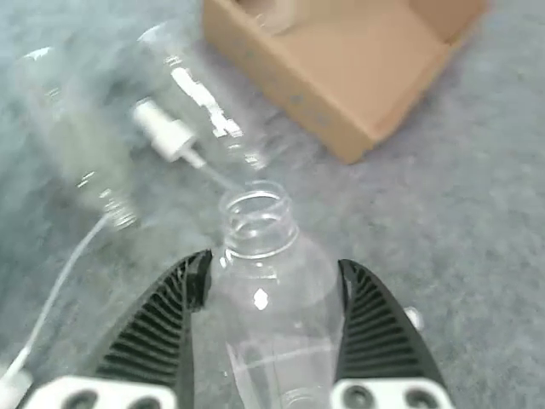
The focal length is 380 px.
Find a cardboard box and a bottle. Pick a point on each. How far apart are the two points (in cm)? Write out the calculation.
Cardboard box: at (351, 68), depth ≈ 32.1 cm
Bottle: at (94, 164), depth ≈ 26.2 cm
Difference across the image ≈ 20.4 cm
Depth difference = 32.1 - 26.2 = 5.9 cm
Total distance = √(difference across the image² + depth difference²) = √(20.4² + 5.9²) = 21.2 cm
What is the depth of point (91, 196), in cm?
25.7
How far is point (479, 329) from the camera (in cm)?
29.1
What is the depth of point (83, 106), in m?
0.270
